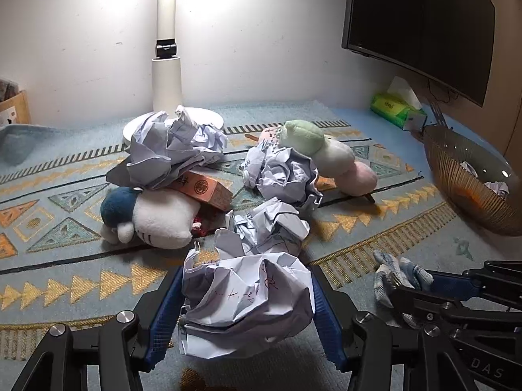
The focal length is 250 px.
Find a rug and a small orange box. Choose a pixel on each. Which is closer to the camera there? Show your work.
Rug: at (54, 193), depth ≈ 23.3 cm
Small orange box: at (205, 189), depth ≈ 19.2 cm
Comparison: 19.2 < 23.3
Answer: small orange box
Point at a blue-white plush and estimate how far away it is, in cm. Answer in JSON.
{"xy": [161, 216], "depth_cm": 16.6}
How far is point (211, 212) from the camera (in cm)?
21.5
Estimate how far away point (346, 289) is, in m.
0.17
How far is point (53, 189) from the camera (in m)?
0.24
